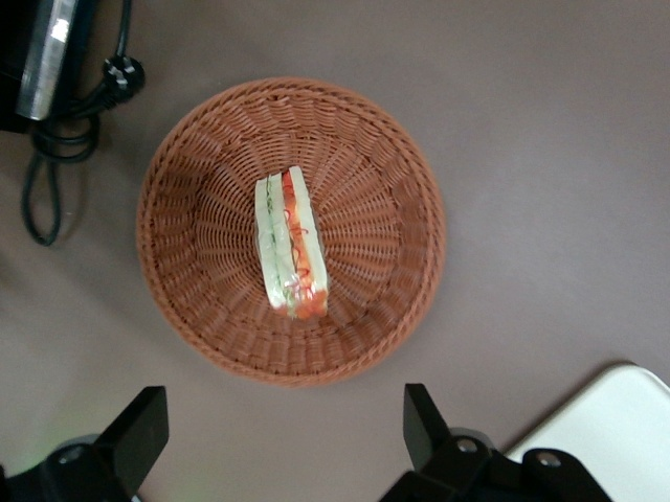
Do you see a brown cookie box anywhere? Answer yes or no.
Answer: no
Where in the image do you see the round reddish-brown wicker basket, and how far from the camera (in cm)? Not visible? Then just say 'N/A'.
Answer: (173, 157), 37.2 cm
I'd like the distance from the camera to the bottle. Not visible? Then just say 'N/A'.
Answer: N/A
